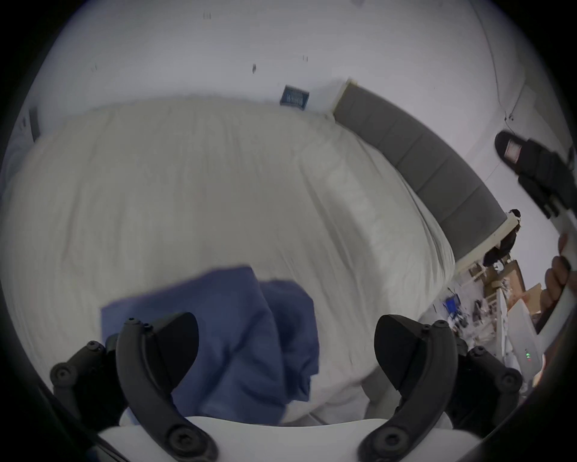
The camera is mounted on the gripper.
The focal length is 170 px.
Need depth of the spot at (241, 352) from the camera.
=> 15.3 cm
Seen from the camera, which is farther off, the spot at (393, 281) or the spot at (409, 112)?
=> The spot at (409, 112)
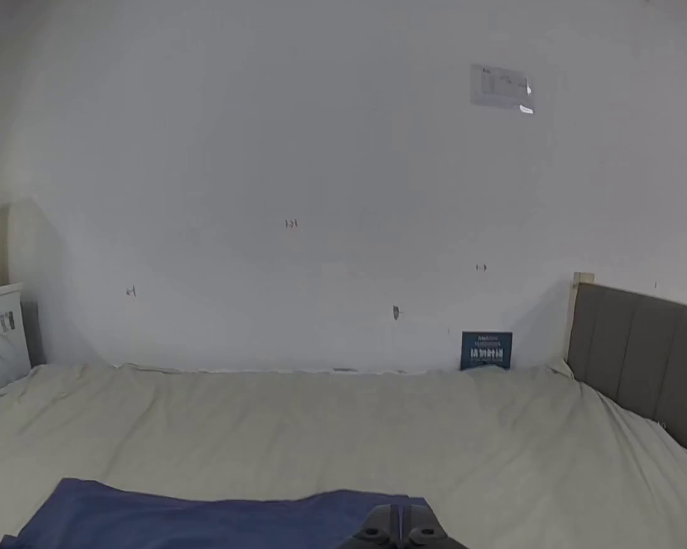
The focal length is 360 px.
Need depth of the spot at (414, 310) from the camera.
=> 112.7 cm
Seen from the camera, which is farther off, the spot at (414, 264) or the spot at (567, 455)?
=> The spot at (414, 264)
